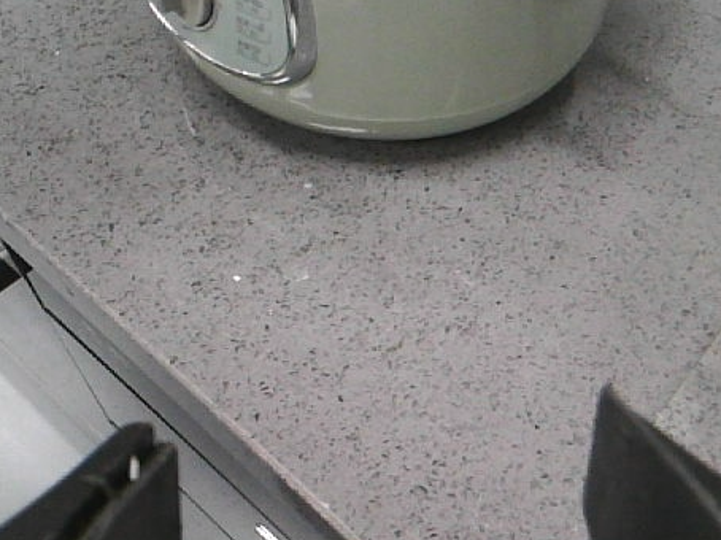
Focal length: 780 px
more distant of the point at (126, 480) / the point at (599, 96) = the point at (599, 96)
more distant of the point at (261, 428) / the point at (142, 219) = the point at (142, 219)
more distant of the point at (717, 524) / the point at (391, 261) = the point at (391, 261)
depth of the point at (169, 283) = 35.4 centimeters
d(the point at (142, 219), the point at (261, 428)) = 12.2 centimeters
